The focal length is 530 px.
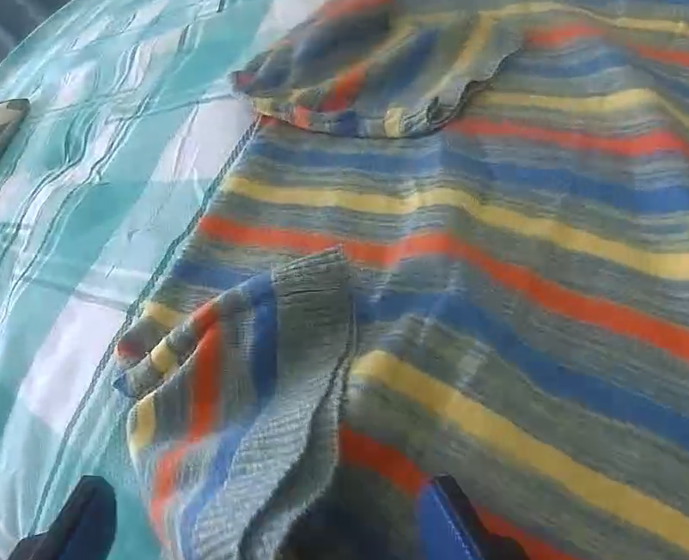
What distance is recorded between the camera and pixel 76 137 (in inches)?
18.42

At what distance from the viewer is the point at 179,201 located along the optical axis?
0.307 m

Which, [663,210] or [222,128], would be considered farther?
[222,128]

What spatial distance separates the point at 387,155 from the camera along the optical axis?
24.7 cm

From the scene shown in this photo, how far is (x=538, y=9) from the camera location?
10.26 inches

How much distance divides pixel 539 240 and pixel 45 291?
31.4 cm

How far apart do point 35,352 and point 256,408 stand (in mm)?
200

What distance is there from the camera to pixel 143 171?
35.5cm

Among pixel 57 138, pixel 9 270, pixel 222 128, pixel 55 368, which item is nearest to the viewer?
pixel 55 368

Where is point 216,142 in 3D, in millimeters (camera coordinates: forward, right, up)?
(327, -80, 90)

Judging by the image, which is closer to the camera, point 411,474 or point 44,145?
point 411,474

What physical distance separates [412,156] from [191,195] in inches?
5.51

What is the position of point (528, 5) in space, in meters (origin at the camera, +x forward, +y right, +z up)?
(0.266, 0.111, 0.160)

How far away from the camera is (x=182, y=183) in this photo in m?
0.318

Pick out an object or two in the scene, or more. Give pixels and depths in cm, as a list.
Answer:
- striped shirt (557, 289): 16.7 cm

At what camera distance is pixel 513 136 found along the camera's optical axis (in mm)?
215

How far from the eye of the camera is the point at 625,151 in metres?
0.183

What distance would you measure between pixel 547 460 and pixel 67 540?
0.409 ft
